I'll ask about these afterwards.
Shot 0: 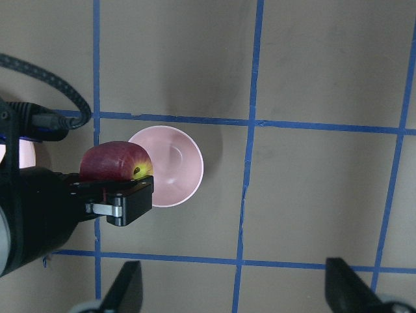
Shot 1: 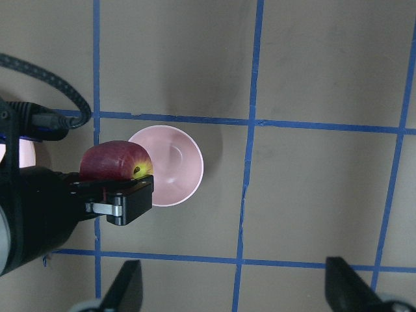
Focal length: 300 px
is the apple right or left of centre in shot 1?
Left
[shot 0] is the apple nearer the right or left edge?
Left
